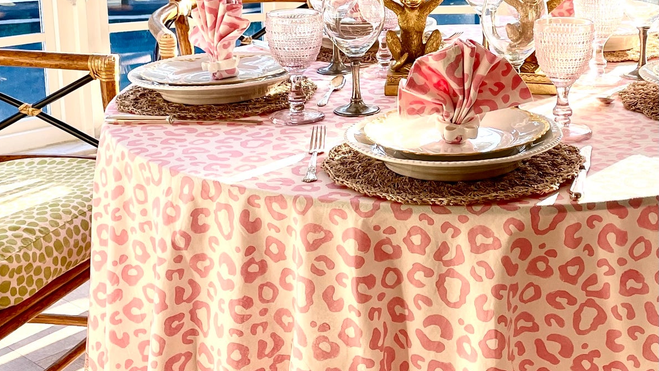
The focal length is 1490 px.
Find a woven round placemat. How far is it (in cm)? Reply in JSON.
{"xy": [451, 193], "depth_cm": 202.3}
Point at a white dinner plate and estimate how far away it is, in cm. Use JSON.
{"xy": [451, 166], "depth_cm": 204.2}
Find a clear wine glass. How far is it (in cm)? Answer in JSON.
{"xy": [354, 35], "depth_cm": 242.0}
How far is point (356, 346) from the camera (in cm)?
207.8
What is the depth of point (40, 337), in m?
3.571
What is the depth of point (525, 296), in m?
2.027
